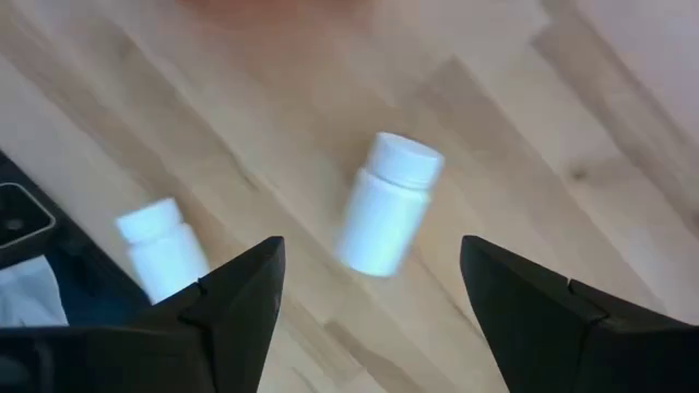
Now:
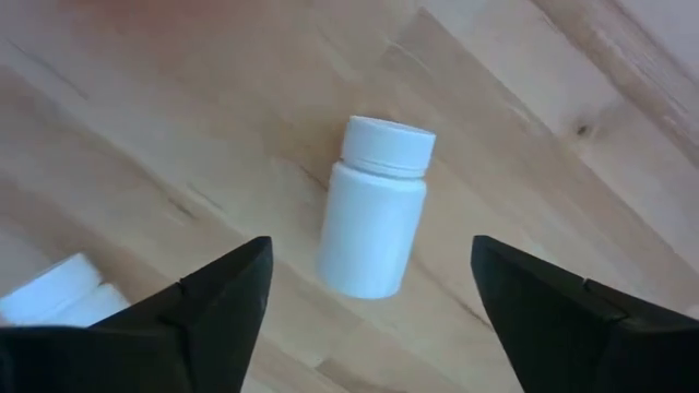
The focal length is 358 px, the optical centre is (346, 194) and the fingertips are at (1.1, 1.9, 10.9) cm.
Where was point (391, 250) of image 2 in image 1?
[392, 241]
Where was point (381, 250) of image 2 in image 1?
[384, 240]
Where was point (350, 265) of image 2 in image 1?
[358, 247]
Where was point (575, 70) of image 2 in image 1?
[580, 124]
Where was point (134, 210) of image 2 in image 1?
[214, 174]
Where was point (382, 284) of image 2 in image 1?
[384, 266]
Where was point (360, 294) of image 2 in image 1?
[366, 271]
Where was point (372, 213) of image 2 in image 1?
[381, 210]
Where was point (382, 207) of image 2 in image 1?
[390, 208]
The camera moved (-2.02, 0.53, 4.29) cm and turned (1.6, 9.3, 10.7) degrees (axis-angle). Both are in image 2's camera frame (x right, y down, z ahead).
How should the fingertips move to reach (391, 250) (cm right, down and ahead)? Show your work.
Match in image 1: (392, 241)
Lens distortion: small
With the camera's turn undone = (392, 241) rotated by (-1.6, -9.3, -10.7) degrees = (343, 247)
Parallax in x = 343 - 391 = -48 px
Pixels from centre = 343 - 346 = -3 px
Depth = (focal length · move right - pixels from centre · move ahead) / parallax = (358 · (-2.02) - (-3) · 4.29) / (-48) = (-723.16 - (-12.87)) / (-48) = -710.29 / (-48) = 14.8 cm
Right of the camera = (x - centre x) · depth / focal length = (391 - 346) · 14.8 / 358 = 1.9 cm
Down from the camera = (y - centre y) · depth / focal length = (250 - 194) · 14.8 / 358 = 2.3 cm
From the fingertips = (right, down, depth) - fingertips = (1.9, 2.3, 14.8) - (1.1, 1.9, 10.9) = (0.8, 0.4, 3.9) cm
Would the fingertips close on that exact spot? no
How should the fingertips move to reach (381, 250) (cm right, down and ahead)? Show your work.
Match in image 1: (384, 240)
Lens distortion: small
With the camera's turn undone = (384, 240) rotated by (-1.6, -9.3, -10.7) degrees = (335, 247)
Parallax in x = 335 - 381 = -46 px
Pixels from centre = 335 - 346 = -11 px
Depth = (focal length · move right - pixels from centre · move ahead) / parallax = (358 · (-2.02) - (-11) · 4.29) / (-46) = (-723.16 - (-47.19)) / (-46) = -675.97 / (-46) = 14.7 cm
Right of the camera = (x - centre x) · depth / focal length = (381 - 346) · 14.7 / 358 = 1.4 cm
Down from the camera = (y - centre y) · depth / focal length = (250 - 194) · 14.7 / 358 = 2.3 cm
From the fingertips = (right, down, depth) - fingertips = (1.4, 2.3, 14.7) - (1.1, 1.9, 10.9) = (0.3, 0.4, 3.8) cm
Would the fingertips close on that exact spot? no
